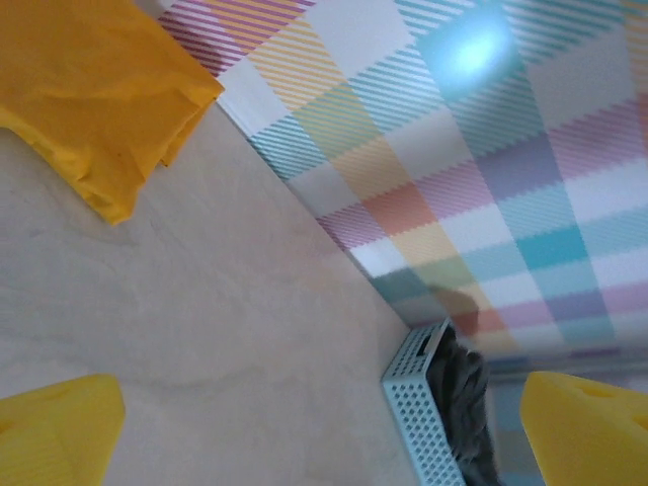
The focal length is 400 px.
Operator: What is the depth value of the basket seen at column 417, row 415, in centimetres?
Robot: roughly 64.3 centimetres
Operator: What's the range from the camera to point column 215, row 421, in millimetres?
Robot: roughly 394 millimetres
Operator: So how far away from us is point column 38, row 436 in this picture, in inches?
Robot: roughly 2.6 inches
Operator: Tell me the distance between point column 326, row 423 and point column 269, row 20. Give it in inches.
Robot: roughly 19.8 inches
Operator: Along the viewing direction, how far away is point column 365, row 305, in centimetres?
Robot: roughly 70.0 centimetres
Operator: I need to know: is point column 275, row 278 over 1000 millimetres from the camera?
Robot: no
